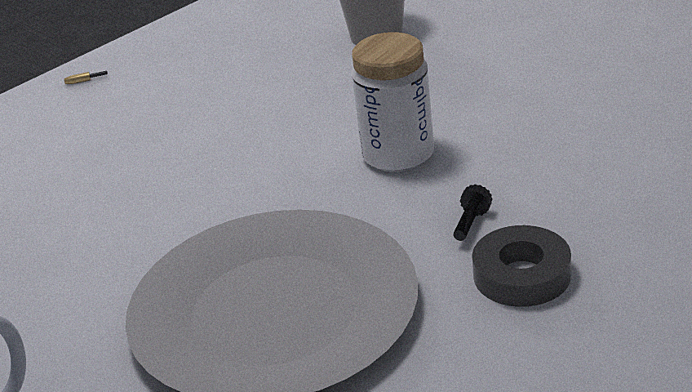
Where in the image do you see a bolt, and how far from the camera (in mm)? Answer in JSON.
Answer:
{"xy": [472, 207], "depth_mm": 877}

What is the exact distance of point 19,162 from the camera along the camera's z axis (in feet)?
3.42

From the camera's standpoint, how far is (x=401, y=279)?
81.9 centimetres

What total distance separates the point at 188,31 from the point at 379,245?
473mm

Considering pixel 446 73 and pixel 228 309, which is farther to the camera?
pixel 446 73

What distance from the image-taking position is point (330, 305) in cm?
81.9

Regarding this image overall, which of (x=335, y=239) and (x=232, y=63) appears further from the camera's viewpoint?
(x=232, y=63)

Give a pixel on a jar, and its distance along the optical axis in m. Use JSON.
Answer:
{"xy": [392, 101], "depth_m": 0.912}

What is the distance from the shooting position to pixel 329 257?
863mm

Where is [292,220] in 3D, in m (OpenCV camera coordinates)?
(-0.042, 0.019, 0.895)

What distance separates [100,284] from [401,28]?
1.445 feet

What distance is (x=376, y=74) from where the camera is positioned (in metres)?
0.90

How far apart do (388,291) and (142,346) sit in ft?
0.58

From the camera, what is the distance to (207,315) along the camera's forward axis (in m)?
0.83

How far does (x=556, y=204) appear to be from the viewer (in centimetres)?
89.4

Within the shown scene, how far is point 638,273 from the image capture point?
0.81 metres

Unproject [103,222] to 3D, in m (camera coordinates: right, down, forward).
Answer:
(-0.203, 0.022, 0.946)

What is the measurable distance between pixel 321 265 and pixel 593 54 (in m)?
0.39

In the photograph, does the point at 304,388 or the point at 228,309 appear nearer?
the point at 304,388
